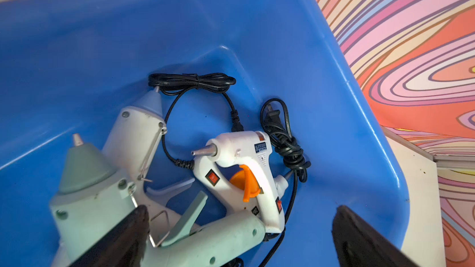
Q1. wrist camera vertical offset from the gripper axis to the blue storage box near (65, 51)
A) down: 0.066 metres
B) up: 0.066 metres
A1. B)

Q2. how far do the fingers have to go forward to get to the blue storage box
A) 0.047 metres
B) 0.016 metres
C) 0.027 metres
A2. A)

Q3. gripper axis vs the hot melt glue gun: inside 0.03 metres?
A) No
B) Yes
A3. A)

Q4. Relative to my gripper, is the blue storage box on the left or the right?
A) left
B) right
A4. A)

